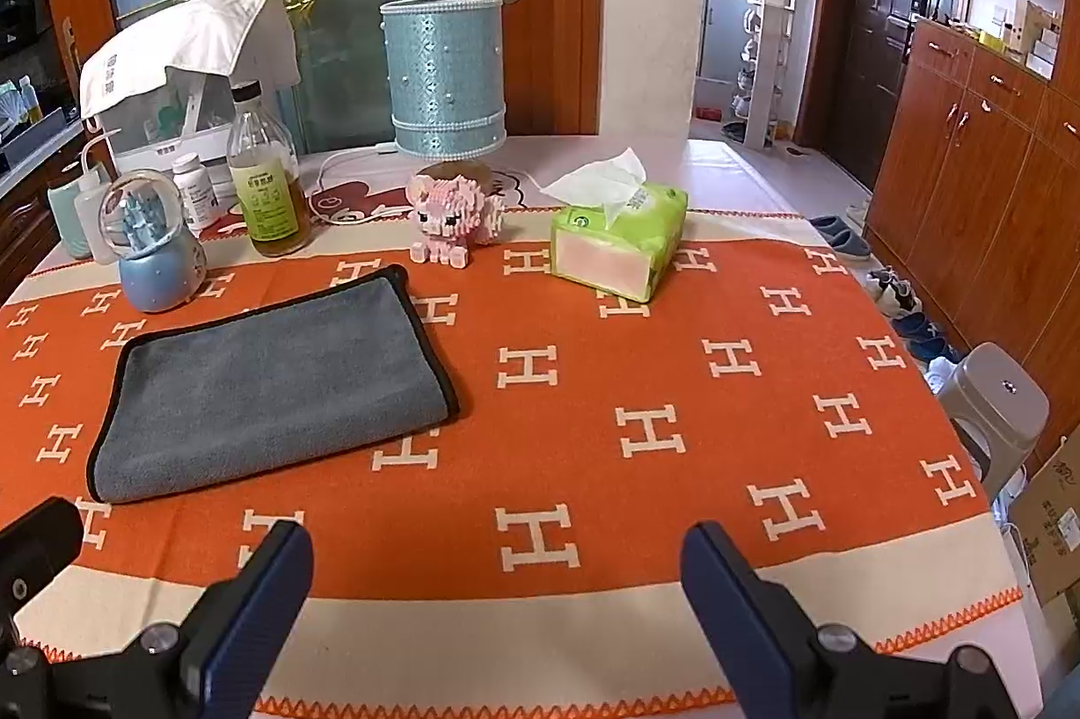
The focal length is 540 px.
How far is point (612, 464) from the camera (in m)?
0.361
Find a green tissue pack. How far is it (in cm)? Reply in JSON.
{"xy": [623, 257], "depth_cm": 45.6}
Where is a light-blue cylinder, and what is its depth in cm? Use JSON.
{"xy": [442, 42], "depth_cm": 47.4}
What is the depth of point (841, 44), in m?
2.202
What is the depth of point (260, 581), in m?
0.093
